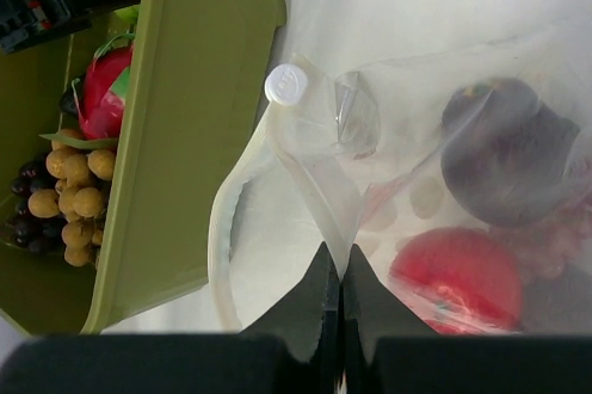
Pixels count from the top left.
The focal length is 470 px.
camera to the red fruit at (456,266) distance pls
A rough figure will do.
Answer: 26 centimetres
Tell me how long the red fruit at (456,266) is, end to end. A rough figure will do.
Answer: 8 centimetres
